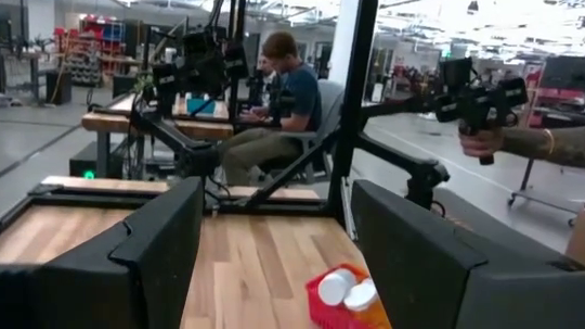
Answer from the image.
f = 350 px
To be aimed dead at the basket located at (327, 302), I should move in my camera view down.
Measured along the approach axis, the fingertips are short of the basket located at (327, 302) by 28 cm.
Taken left-right from the claw, the basket located at (327, 302) is located 10 cm right.
